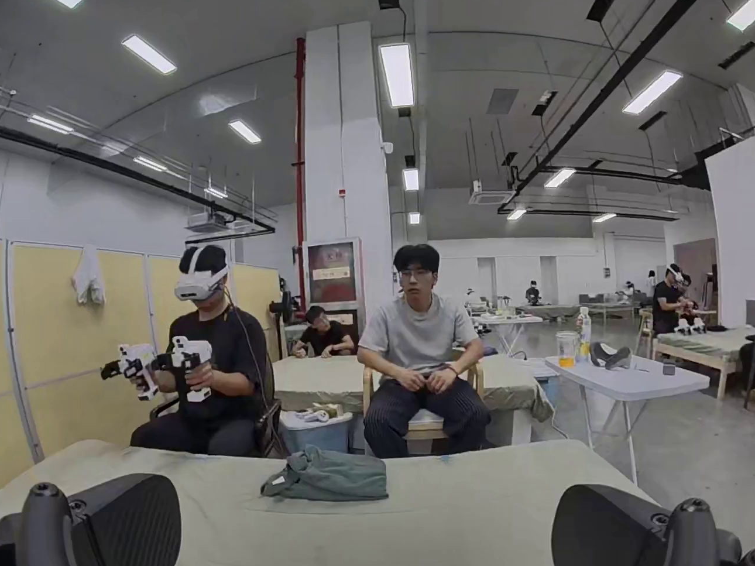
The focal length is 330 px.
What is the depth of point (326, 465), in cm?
86.5
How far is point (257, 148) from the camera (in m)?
7.644
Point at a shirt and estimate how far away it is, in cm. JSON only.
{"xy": [412, 339], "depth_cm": 157.1}
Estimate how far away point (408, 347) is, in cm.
157.9
